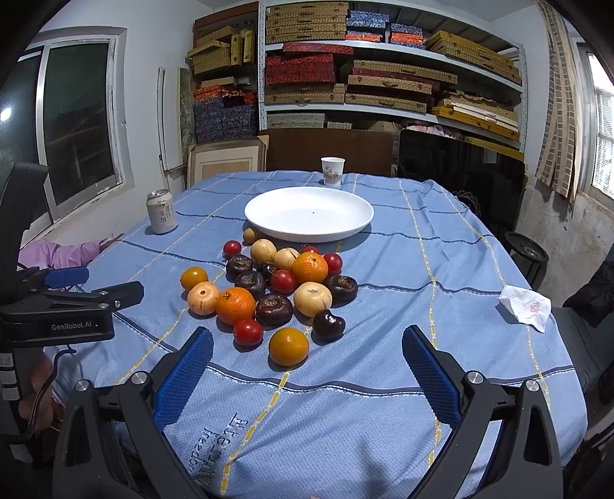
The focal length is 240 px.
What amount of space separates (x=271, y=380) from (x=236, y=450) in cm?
7.5

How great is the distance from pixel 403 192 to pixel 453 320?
526 mm

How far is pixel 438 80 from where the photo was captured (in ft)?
3.420

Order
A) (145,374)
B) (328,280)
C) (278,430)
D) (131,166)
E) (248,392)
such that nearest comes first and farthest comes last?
1. (145,374)
2. (278,430)
3. (248,392)
4. (328,280)
5. (131,166)

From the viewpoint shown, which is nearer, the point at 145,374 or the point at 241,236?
the point at 145,374

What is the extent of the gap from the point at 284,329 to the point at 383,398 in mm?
112

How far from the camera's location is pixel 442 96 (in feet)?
3.744

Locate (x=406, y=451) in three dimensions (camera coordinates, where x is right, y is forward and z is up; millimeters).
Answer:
(77, 129, -149)

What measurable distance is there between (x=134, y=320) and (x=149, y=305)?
32 millimetres

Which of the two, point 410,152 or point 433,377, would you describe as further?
point 410,152

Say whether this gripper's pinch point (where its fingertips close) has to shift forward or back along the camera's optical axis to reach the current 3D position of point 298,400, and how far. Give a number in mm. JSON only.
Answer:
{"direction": "forward", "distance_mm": 48}

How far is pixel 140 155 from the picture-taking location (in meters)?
1.138

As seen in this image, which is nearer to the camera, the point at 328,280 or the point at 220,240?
the point at 328,280

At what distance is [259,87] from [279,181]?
3.499 feet

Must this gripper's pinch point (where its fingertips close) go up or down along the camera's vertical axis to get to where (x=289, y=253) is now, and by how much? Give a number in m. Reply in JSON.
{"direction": "up", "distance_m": 0.047}

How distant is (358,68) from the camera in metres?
1.119

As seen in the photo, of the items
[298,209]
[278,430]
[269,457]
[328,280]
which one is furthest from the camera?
[298,209]

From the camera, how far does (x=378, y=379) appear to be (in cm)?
19.4

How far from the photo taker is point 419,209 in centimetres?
55.5

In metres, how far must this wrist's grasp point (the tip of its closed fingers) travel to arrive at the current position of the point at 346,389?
0.099

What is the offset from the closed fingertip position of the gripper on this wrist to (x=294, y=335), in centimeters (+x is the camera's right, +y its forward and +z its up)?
(-1.4, 7.9, -3.0)

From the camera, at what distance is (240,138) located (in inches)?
57.12

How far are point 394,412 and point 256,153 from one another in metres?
1.594

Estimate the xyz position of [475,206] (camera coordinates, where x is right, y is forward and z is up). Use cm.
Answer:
(111.0, 126.2, 36.7)

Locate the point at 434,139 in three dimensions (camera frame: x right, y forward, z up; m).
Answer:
(0.759, 1.146, 0.740)

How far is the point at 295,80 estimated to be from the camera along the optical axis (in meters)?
1.125

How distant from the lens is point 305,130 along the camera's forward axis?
137.6cm
